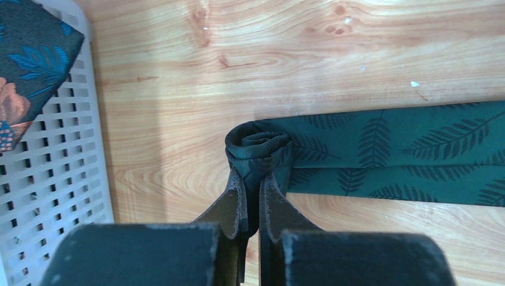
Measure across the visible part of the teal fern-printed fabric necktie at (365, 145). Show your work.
Actual size ≈ 5.1 cm
Edges: (365, 111), (365, 196)
Size in pixels = 196 − 111 = 85 px
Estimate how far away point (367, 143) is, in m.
0.147
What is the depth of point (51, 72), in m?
0.106
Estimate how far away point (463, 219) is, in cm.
14.4
